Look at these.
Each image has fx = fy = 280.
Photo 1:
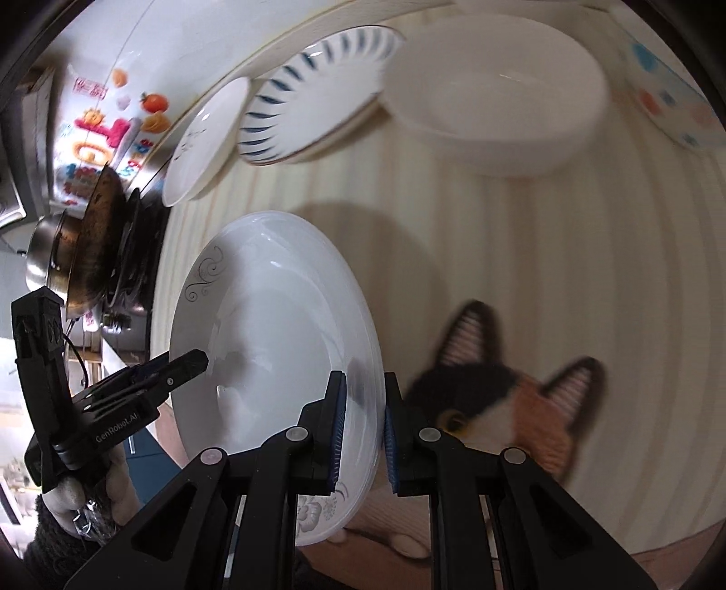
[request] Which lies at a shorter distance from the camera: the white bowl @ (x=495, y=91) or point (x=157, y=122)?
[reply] The white bowl @ (x=495, y=91) is closest.
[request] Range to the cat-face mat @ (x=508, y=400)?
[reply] 116 millimetres or so.
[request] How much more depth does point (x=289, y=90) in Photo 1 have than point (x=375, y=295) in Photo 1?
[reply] It's 71 millimetres farther away.
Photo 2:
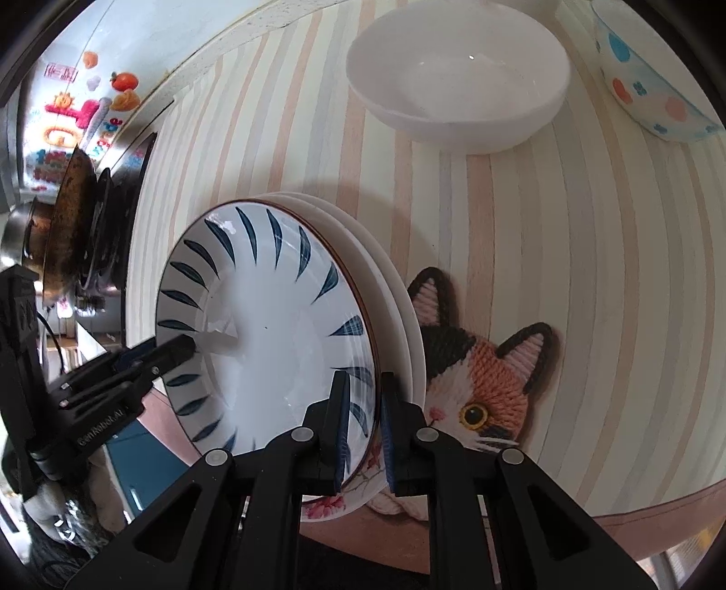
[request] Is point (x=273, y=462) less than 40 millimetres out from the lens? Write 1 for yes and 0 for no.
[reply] 0
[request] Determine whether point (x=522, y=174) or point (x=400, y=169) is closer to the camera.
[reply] That's point (x=522, y=174).
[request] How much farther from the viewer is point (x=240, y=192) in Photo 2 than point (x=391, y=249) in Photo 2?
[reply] 50 millimetres.
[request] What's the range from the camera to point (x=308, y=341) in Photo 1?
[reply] The camera is 147 millimetres from point (x=308, y=341) in Photo 1.
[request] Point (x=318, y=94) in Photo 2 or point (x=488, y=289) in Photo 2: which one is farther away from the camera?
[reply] It would be point (x=318, y=94) in Photo 2.
